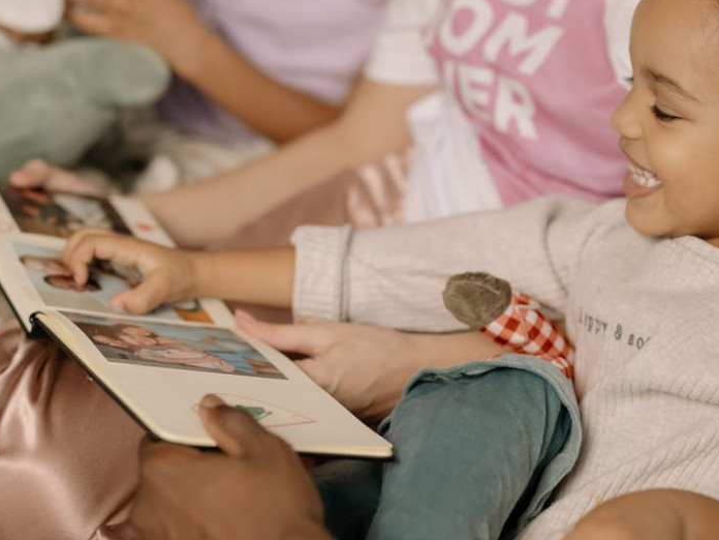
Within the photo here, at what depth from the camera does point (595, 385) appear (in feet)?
3.42

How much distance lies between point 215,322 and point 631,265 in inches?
15.8

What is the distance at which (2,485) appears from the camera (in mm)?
1125

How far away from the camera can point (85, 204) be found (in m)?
1.38

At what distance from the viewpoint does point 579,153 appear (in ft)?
4.22

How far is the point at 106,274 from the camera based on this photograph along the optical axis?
48.1 inches

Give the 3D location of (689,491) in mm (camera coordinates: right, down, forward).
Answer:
(241, 162, 889)

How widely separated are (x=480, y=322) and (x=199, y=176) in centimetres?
69

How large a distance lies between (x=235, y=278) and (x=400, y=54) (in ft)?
1.31

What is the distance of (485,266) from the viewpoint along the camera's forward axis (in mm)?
1178

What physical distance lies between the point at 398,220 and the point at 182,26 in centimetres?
41

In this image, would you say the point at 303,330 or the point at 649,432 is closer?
the point at 649,432

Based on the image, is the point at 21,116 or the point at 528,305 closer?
the point at 528,305

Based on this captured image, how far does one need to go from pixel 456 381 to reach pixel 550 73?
409 mm

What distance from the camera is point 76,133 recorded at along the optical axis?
1536 millimetres

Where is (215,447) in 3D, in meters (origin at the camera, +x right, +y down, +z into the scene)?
(-0.10, 0.12, 0.88)

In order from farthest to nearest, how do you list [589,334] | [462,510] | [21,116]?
[21,116]
[589,334]
[462,510]

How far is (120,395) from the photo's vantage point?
91cm

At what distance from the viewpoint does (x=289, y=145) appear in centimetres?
156

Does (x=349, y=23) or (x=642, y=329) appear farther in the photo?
(x=349, y=23)

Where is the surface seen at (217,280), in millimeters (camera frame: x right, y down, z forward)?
(-142, 11, 1255)

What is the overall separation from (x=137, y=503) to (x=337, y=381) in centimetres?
30

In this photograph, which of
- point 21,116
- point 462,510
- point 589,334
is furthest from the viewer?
point 21,116
